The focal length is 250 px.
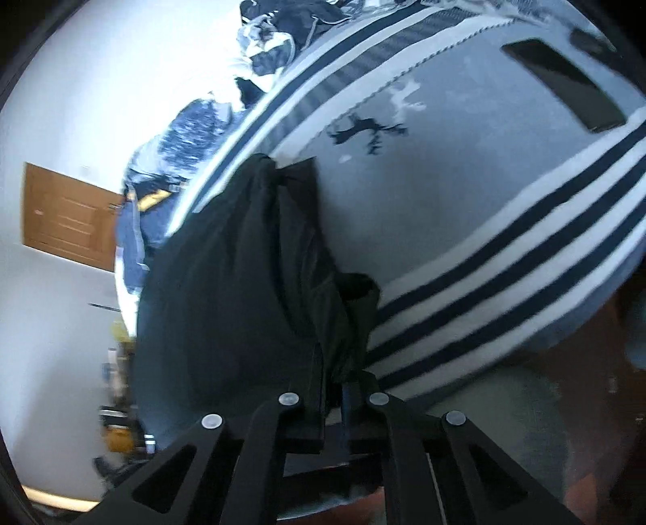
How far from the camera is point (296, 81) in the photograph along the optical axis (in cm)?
42.3

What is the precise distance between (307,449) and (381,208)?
0.618ft

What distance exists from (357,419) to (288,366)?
10.0 centimetres

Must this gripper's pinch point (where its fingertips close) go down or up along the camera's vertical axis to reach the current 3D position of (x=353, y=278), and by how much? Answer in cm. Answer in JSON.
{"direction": "up", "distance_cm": 4.0}

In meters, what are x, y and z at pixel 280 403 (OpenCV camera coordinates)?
(-0.016, 0.041, 0.077)

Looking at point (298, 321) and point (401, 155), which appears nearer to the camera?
point (298, 321)

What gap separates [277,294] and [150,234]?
1.028 meters

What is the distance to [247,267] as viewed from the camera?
0.627ft

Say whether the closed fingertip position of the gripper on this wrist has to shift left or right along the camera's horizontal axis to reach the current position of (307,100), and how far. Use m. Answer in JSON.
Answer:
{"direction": "left", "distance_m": 0.037}

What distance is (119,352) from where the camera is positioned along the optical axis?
4.580 feet

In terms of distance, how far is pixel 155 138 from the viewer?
0.674 m

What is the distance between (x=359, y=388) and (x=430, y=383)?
0.084m

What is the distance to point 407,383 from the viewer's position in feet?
0.517

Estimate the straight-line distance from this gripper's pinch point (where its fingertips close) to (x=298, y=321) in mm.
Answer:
47

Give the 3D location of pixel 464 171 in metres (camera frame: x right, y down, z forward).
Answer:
(0.108, -0.089, 0.162)

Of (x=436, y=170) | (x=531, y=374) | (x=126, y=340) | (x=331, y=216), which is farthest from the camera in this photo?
(x=126, y=340)

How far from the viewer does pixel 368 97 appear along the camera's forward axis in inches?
9.96

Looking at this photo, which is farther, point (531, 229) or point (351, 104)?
point (351, 104)

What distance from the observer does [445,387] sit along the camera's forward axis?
5.65 inches

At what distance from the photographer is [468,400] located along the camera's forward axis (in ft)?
0.440

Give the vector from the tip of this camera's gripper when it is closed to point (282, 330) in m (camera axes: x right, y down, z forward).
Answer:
(-0.033, -0.004, 0.042)

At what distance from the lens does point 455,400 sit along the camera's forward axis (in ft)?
0.461

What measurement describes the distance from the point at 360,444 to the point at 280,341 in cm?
11.3

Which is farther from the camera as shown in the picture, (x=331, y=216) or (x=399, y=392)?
(x=331, y=216)

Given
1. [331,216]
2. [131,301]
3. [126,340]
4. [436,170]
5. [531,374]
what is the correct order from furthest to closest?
[126,340] > [131,301] > [331,216] > [436,170] > [531,374]

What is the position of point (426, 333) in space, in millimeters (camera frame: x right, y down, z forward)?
(67, 34, 158)

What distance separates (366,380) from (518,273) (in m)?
0.119
